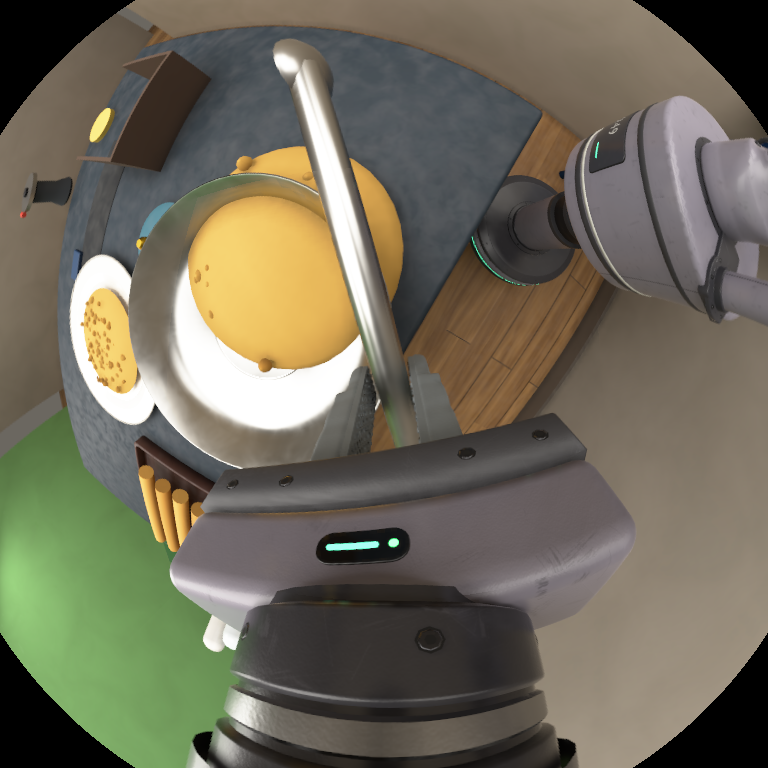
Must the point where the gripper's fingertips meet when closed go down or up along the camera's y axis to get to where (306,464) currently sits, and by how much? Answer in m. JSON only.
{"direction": "down", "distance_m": 0.029}

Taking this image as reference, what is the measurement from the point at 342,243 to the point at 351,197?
0.077ft

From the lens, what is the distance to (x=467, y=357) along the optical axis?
1.242 m

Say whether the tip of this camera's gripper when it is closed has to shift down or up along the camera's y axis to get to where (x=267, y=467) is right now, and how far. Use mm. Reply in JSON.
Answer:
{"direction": "down", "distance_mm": 31}

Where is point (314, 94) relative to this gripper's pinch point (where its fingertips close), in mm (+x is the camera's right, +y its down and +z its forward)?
(-39, -138, -107)

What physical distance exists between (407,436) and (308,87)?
20.9cm

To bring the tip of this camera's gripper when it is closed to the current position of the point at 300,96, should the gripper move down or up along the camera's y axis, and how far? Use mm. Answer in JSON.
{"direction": "up", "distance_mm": 139}

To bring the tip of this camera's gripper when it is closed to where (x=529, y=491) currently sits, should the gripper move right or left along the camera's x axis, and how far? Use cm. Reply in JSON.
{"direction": "right", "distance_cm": 2.5}

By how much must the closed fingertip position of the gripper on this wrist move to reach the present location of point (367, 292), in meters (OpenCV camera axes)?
(-0.013, -0.039, -0.058)

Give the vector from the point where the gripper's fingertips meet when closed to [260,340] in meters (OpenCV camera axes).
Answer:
(-0.201, -0.064, 0.219)

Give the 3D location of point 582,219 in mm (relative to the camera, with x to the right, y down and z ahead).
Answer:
(333, -276, 320)

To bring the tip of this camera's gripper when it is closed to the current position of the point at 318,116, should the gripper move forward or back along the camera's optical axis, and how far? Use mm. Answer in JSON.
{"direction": "back", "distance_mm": 100}

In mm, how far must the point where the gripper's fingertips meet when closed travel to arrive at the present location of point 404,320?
281

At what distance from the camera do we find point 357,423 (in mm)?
119

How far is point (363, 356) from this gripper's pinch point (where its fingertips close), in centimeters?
24.6

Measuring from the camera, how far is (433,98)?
27.8 cm

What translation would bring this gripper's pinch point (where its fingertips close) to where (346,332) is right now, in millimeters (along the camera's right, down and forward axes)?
(-62, -73, 224)

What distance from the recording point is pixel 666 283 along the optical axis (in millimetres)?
225

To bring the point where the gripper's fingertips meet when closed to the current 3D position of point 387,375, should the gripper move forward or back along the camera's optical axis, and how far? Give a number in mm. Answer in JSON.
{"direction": "back", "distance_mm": 38}
